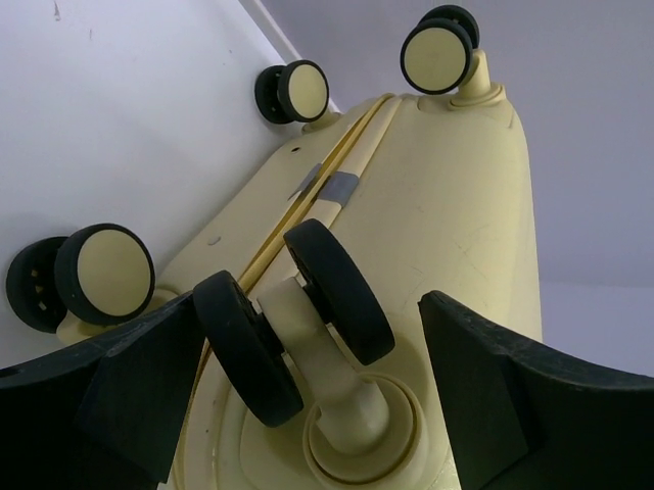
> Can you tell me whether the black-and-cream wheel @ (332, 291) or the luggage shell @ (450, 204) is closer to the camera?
black-and-cream wheel
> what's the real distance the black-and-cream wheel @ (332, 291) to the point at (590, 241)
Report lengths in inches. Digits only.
31.3
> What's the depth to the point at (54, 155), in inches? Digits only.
9.1
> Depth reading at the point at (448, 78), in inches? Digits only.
11.8
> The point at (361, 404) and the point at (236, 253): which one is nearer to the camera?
point at (361, 404)
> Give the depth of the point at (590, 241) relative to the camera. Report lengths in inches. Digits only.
29.3
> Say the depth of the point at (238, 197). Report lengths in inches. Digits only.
13.0
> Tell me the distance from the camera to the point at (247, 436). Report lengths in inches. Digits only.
6.2
